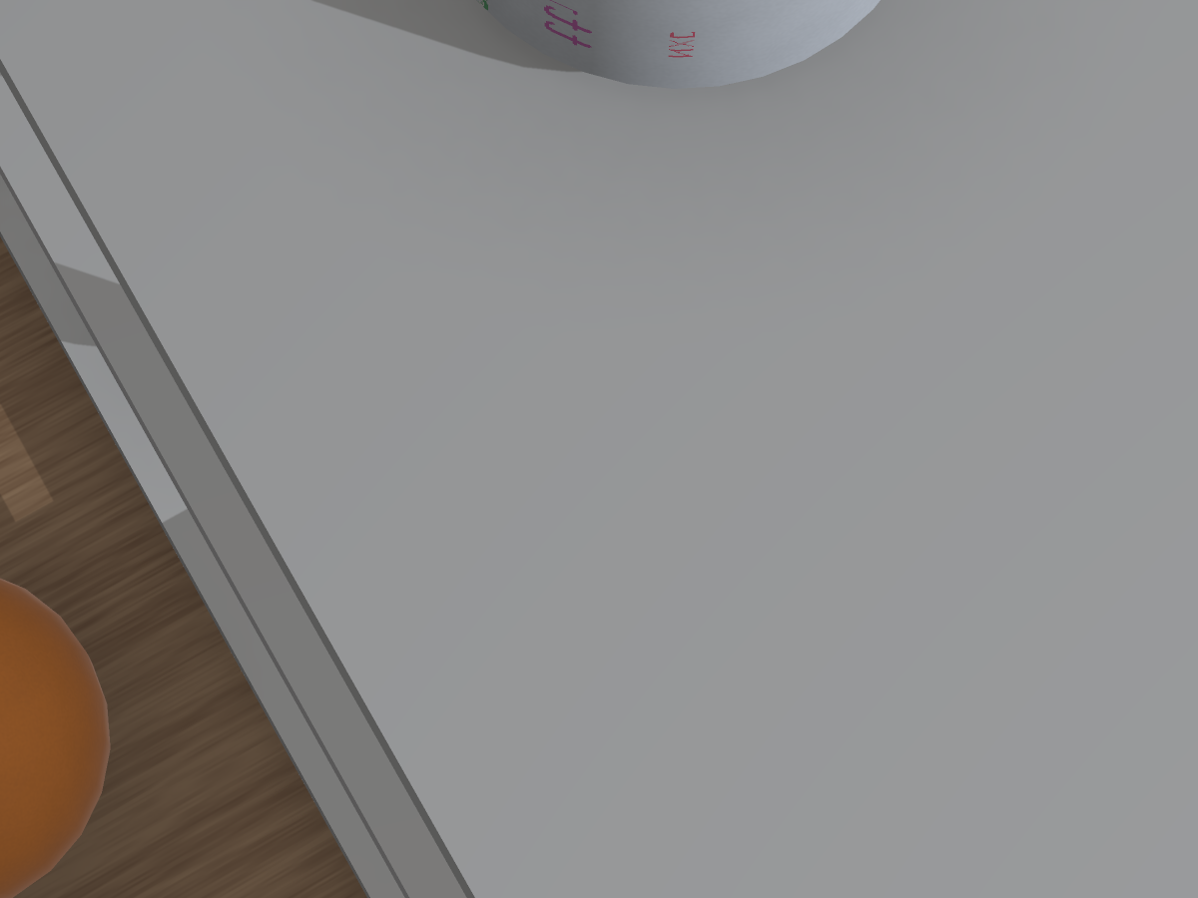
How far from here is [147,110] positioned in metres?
0.48

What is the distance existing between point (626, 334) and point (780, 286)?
0.02m

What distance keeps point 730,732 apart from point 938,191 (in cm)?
9.1

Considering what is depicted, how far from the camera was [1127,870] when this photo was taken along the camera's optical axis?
17.58 inches

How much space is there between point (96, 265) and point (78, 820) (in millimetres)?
150

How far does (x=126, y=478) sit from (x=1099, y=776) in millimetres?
390

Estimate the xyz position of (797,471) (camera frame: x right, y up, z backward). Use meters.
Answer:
(0.029, -0.003, -0.465)

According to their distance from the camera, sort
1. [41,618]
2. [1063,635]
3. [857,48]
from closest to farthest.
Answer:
[1063,635] < [857,48] < [41,618]

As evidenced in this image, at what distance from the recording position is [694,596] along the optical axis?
1.504 ft

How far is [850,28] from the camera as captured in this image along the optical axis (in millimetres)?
481

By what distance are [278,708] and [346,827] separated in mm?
34

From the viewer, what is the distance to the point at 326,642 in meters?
0.46

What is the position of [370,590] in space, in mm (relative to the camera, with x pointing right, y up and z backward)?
(-33, -20, -458)

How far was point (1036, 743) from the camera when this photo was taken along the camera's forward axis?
45.2 centimetres

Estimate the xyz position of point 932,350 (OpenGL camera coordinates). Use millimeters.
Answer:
(50, 15, -471)

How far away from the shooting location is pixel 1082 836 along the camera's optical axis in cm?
44.8

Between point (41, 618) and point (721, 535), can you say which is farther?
point (41, 618)

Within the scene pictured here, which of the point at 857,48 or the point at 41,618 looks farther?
the point at 41,618

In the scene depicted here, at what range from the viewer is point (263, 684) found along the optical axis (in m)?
0.76

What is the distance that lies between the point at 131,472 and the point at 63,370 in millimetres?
33

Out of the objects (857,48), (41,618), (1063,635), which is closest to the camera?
(1063,635)

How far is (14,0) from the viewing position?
0.49 m

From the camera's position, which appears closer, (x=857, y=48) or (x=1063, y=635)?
(x=1063, y=635)
